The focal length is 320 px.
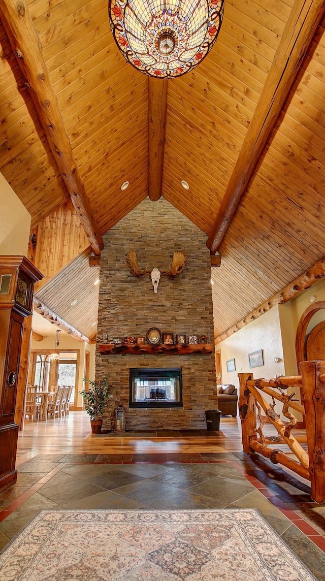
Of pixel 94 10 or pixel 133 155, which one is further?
pixel 133 155

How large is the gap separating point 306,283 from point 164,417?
12.2ft

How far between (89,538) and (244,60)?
460 centimetres

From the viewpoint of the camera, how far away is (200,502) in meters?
2.45

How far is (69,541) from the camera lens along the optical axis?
1891 mm

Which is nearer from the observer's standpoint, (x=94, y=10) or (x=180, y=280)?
(x=94, y=10)

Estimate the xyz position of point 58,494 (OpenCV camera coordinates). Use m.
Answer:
(-0.86, 1.70, 2.66)

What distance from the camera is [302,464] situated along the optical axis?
271 cm

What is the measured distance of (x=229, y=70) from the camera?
3801mm

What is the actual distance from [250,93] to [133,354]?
15.7 feet

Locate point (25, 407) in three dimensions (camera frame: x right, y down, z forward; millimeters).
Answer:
(-2757, 2339, 6406)

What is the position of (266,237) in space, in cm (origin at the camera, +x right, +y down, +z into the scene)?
(189, -95, 579)

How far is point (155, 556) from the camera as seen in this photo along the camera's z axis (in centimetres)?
173

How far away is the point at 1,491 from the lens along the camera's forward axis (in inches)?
107

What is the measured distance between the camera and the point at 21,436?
5.66m

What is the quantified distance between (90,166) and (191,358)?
4.03 metres

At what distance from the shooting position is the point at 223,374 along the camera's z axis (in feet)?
42.0

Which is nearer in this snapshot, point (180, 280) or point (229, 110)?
point (229, 110)

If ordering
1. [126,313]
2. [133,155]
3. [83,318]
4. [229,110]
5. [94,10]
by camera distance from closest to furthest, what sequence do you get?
[94,10], [229,110], [133,155], [126,313], [83,318]

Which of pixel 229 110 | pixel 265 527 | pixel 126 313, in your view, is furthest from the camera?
pixel 126 313

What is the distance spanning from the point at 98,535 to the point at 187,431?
13.5 ft

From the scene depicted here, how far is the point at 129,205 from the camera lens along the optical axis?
23.1ft

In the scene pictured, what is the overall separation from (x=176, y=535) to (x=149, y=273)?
17.1 feet
